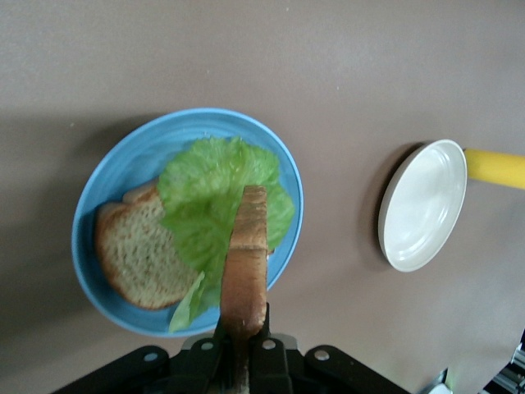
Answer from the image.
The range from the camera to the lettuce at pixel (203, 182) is 250 mm.
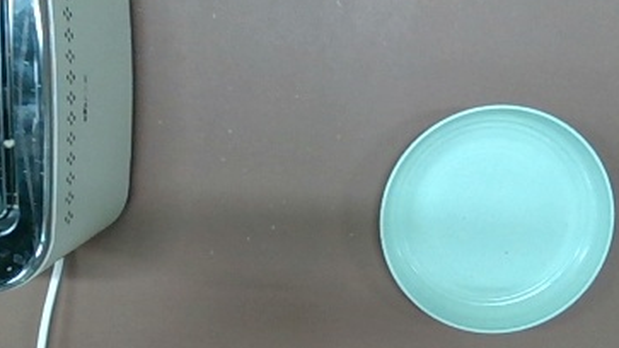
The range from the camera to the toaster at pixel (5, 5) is 381 mm.
